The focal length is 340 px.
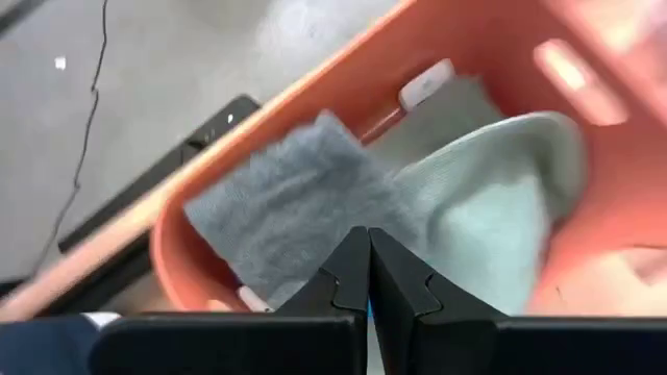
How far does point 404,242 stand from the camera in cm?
14.0

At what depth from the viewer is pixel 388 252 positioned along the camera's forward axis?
86mm

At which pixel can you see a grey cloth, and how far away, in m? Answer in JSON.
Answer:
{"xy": [282, 209], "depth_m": 0.137}

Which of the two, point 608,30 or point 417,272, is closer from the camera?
point 417,272

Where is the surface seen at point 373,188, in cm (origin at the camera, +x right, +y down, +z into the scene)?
(1.5, -0.1, 13.5)

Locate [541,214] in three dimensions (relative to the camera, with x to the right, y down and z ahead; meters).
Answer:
(0.090, 0.010, 0.147)

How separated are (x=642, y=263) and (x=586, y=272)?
30 millimetres

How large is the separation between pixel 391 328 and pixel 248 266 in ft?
0.263

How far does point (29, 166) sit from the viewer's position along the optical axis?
42.83 inches

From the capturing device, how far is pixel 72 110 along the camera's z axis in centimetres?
108.2

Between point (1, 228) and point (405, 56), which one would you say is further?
point (1, 228)

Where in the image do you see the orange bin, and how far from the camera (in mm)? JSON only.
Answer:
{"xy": [314, 95], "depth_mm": 139}

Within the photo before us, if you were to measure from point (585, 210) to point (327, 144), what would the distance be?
12.9 centimetres

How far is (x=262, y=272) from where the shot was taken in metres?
0.141

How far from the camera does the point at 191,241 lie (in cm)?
15.1

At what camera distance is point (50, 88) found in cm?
109.9

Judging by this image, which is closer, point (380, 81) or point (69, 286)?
point (380, 81)

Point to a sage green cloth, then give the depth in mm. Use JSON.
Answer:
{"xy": [490, 198], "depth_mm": 145}

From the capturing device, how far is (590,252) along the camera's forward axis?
14.6 cm

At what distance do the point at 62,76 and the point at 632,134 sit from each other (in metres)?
1.443
